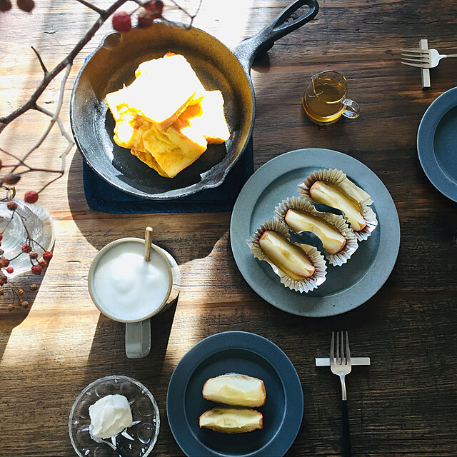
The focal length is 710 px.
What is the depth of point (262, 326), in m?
0.83
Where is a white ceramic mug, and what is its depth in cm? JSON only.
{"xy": [142, 319], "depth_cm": 75.8}
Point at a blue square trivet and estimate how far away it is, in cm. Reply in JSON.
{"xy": [183, 205], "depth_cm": 84.1}
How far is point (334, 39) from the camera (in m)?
0.87
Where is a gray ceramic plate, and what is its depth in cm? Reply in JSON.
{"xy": [338, 277], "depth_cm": 82.4}
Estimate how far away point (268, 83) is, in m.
0.86
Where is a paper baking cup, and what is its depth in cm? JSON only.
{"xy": [329, 221], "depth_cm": 81.4}
